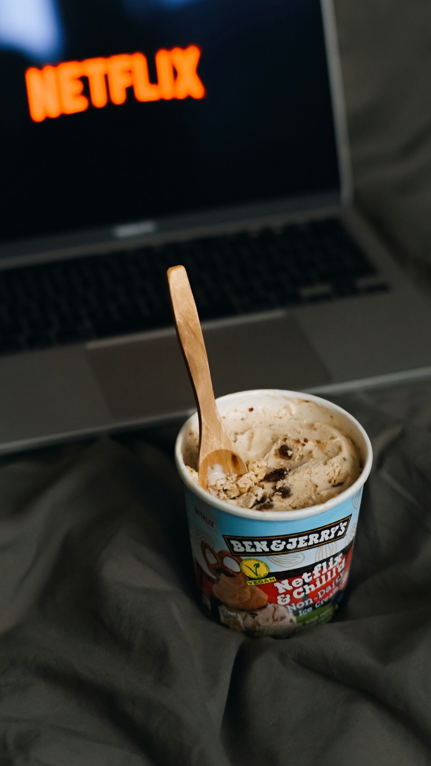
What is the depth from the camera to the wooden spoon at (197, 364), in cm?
50.2
